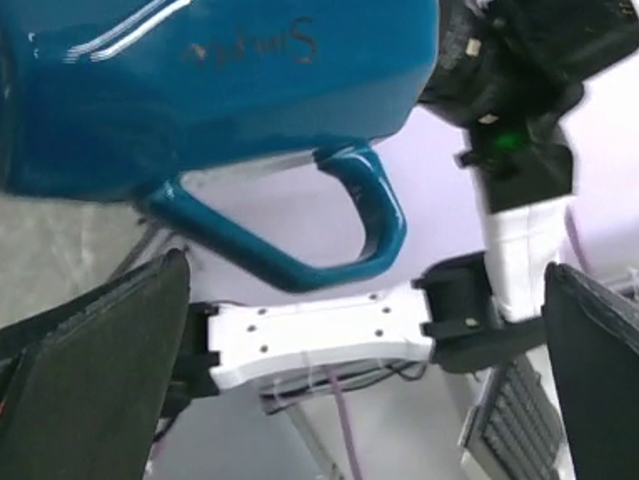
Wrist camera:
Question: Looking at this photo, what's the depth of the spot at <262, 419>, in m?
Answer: 0.962

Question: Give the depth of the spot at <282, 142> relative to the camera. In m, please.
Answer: 0.160

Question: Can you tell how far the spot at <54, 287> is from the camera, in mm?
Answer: 668

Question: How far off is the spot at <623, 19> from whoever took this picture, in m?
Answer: 0.295

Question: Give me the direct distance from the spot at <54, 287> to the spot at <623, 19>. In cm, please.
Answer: 57.0

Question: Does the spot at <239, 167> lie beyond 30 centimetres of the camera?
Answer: no

